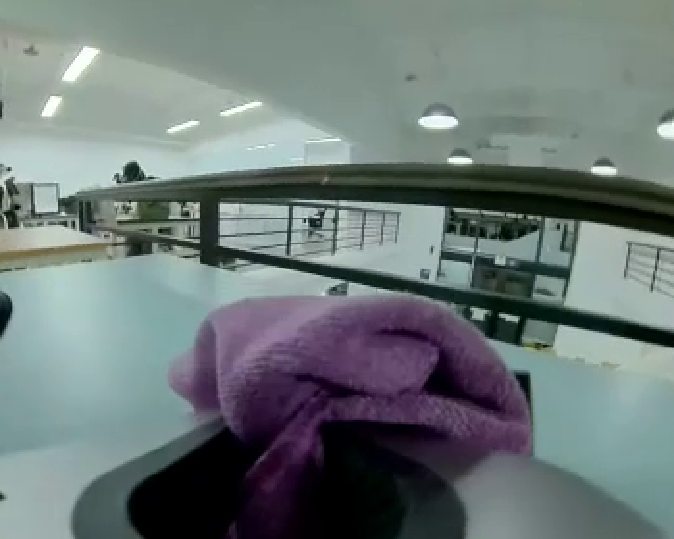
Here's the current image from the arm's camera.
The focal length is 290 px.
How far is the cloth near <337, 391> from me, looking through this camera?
8.3 cm or so.
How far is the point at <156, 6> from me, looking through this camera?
170.8 cm or so.
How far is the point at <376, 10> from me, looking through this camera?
273.1 cm or so.
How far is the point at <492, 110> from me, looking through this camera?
439.6 cm or so.
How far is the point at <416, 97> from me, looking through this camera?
439.2 cm or so.
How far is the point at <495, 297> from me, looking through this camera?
54.1 cm or so.
